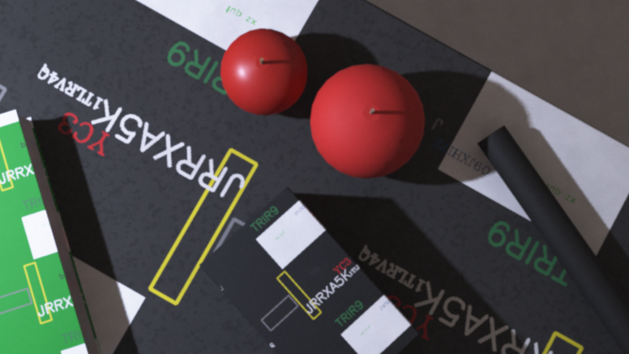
Q: Work out which of the point at <404, 14> and the point at <395, 115> is closer to the camera.
A: point at <395, 115>
Q: The box @ <307, 293> to the point at <404, 14>, how far (meters)? No need to be exact. Just the number.
A: 1.06
Q: Quick sanity check: the box @ <307, 293> more than 0.4 m out from the camera?
A: Yes
Q: From this vantage point, how far off is the point at <206, 234> (meters)? No need to be exact. Just the number.
A: 0.62
Q: Compute the depth of the point at <356, 100> in camera coordinates. Answer in meters. No need to be exact. Just the number.
A: 0.55
